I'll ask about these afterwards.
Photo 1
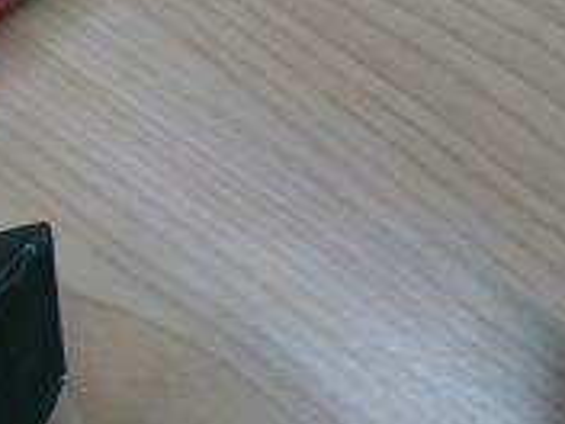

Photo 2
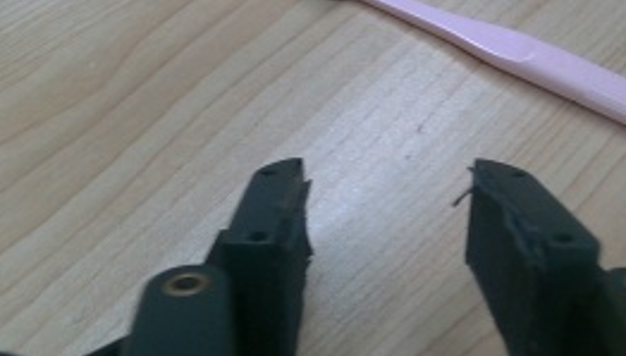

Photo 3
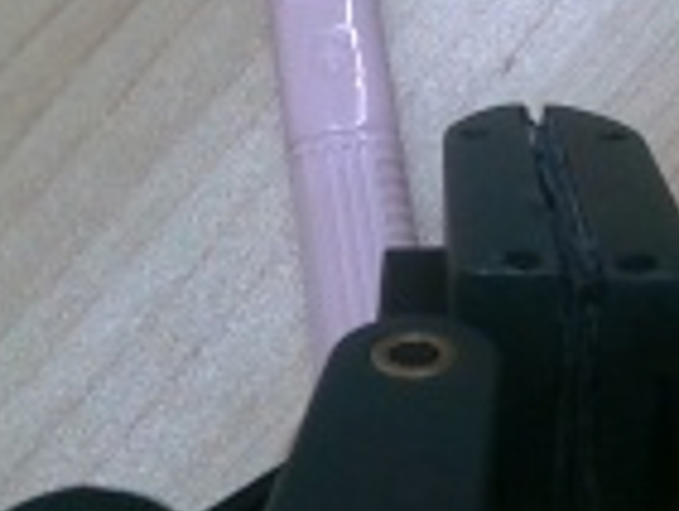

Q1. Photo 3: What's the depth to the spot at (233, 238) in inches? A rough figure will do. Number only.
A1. 5

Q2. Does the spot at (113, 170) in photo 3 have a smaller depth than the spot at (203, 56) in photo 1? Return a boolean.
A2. true

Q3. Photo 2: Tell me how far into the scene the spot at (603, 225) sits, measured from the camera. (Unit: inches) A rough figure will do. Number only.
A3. 5

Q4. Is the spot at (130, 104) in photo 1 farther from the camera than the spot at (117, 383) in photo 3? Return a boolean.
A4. true

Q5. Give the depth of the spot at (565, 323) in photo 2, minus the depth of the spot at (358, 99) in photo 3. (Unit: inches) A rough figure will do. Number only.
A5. -2

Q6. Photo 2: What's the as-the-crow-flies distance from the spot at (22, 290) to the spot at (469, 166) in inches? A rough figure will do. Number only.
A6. 5

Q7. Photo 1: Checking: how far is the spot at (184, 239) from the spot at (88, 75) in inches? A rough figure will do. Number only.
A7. 2

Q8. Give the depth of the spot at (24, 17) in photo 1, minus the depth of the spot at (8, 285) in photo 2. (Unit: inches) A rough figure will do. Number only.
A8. 1

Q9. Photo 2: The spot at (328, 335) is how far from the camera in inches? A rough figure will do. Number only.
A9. 5

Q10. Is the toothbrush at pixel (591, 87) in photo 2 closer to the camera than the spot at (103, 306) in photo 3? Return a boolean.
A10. false

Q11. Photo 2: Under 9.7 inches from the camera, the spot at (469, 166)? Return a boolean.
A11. true

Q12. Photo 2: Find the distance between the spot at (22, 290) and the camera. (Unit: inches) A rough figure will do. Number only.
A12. 5

